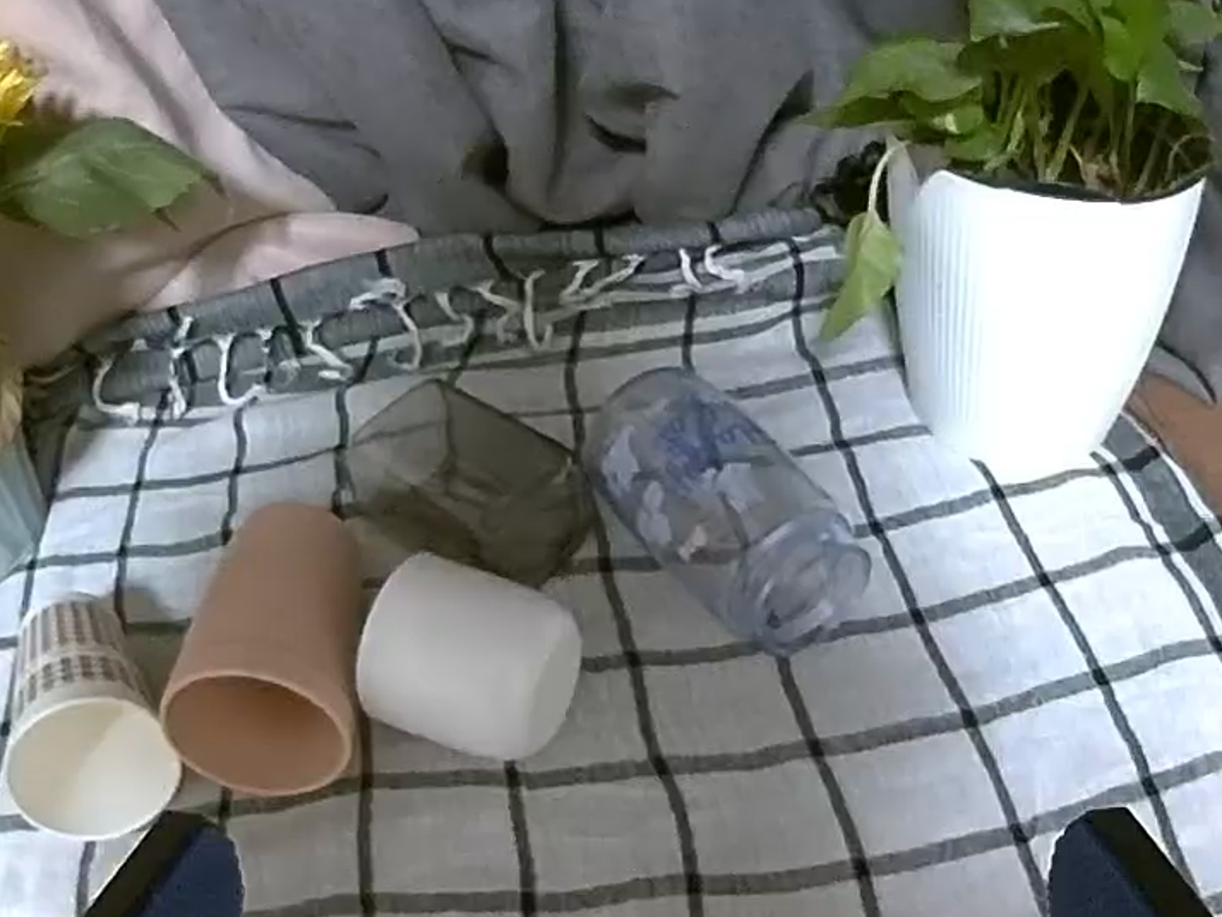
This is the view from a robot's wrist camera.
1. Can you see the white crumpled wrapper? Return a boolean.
false
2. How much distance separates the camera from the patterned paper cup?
35.6 cm.
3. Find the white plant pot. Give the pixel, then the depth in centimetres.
(1037, 326), 41.0 cm
